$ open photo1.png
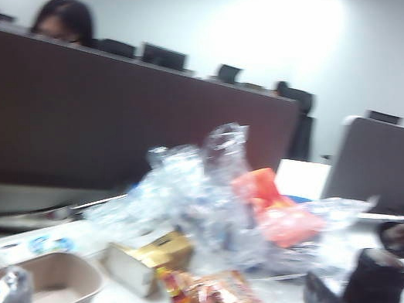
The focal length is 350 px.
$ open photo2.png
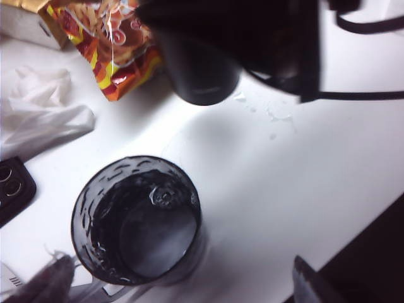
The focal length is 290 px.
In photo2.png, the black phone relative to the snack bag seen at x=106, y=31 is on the left.
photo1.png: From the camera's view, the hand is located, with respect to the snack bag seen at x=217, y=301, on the left.
